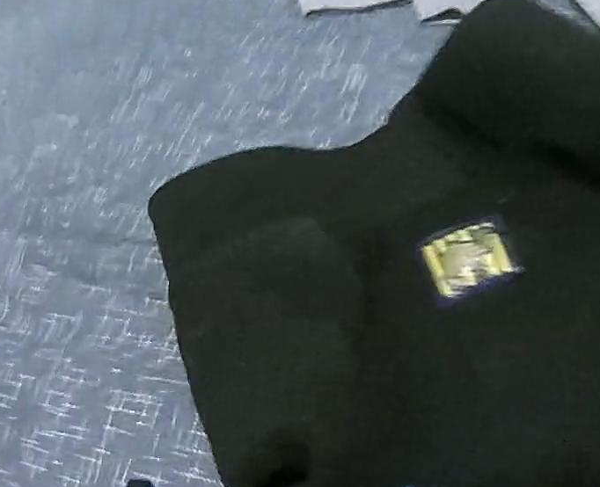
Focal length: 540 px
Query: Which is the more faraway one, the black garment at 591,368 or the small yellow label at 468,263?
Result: the small yellow label
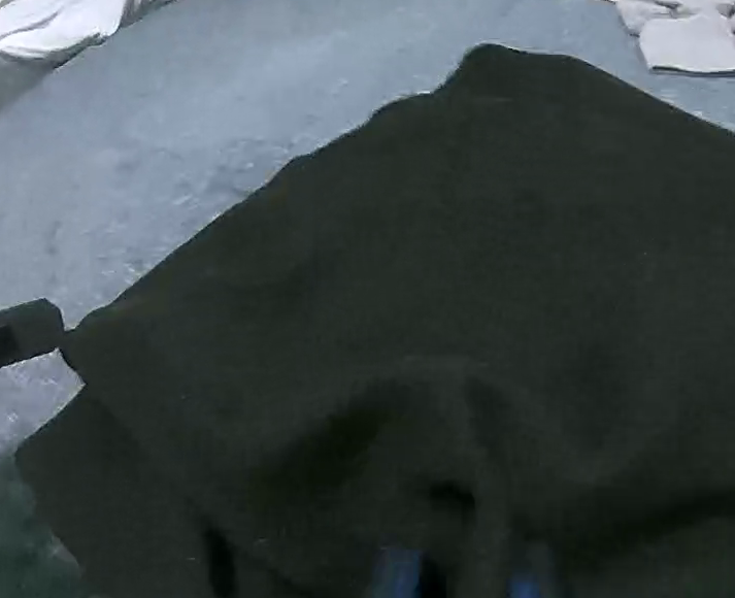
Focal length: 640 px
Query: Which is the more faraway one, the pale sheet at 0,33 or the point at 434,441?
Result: the pale sheet at 0,33
